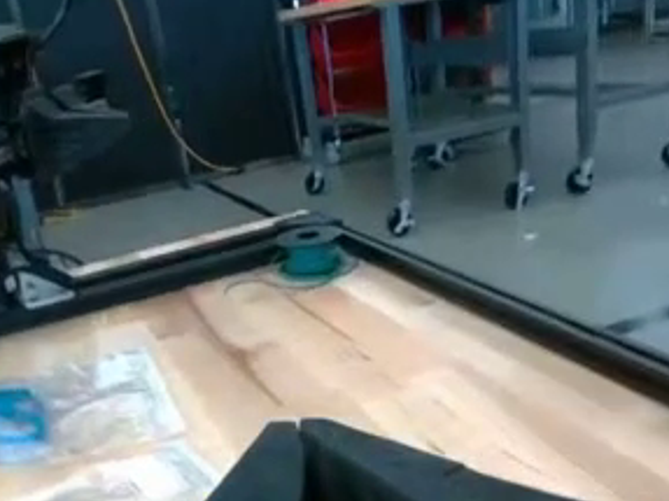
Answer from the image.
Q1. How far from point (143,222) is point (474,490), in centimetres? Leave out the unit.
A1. 353.8

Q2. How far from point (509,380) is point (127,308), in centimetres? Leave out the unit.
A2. 38.1

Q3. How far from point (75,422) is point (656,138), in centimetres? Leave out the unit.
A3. 385.8

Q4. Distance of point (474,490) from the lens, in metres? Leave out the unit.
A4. 0.073

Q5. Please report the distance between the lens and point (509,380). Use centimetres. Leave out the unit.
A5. 48.7

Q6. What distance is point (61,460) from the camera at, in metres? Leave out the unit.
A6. 0.454

